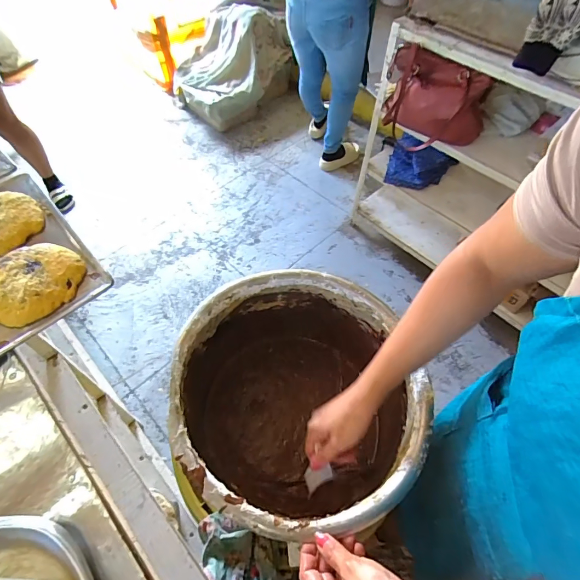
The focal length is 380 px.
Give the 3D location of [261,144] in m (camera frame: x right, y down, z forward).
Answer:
(-0.167, -0.840, 2.131)

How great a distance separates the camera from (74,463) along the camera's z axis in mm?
415

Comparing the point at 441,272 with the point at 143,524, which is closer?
the point at 441,272

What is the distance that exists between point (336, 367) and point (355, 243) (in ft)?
3.489

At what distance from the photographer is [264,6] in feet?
7.206

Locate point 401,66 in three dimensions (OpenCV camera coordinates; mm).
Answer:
(320, -644, 1069)

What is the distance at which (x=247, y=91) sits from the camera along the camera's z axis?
6.902ft

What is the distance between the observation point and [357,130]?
2.194 meters

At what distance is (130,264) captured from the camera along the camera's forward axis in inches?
64.59

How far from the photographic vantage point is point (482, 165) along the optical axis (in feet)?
3.814

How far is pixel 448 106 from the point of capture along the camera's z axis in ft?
3.461

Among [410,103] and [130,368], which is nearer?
[410,103]

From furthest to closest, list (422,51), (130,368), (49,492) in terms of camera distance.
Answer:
(130,368) > (422,51) > (49,492)

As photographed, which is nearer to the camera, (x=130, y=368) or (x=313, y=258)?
(x=130, y=368)

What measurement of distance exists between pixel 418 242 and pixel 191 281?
95.5 cm

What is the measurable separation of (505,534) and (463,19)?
3.995 feet

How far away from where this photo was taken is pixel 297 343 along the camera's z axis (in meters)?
0.758

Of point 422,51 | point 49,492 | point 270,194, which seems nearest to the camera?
point 49,492

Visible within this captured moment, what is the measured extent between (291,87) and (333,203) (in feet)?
3.452

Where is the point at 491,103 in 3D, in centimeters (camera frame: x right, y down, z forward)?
(59.3, -55.5, 111.8)

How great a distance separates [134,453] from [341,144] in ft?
5.572

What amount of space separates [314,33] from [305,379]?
1.215m

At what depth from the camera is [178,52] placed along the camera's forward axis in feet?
7.501
